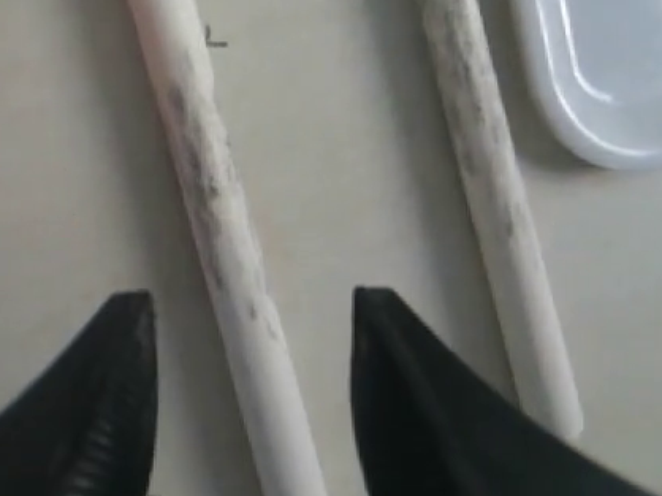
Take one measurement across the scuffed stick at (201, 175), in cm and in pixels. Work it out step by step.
Real size ≈ 1.2 cm
Edge pixels: (181, 181), (233, 167)
Apparent size = √((233 − 181)² + (181 − 167)²) = 54 px
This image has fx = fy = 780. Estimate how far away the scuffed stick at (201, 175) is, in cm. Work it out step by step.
Depth = focal length × real size / apparent size = 780 × 1.2 / 54 = 17.3 cm
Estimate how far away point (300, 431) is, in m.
0.187
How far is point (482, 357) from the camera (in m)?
0.200
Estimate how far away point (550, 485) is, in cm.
6.8
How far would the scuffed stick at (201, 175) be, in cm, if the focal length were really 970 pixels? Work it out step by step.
Depth = focal length × real size / apparent size = 970 × 1.2 / 54 = 21.6 cm
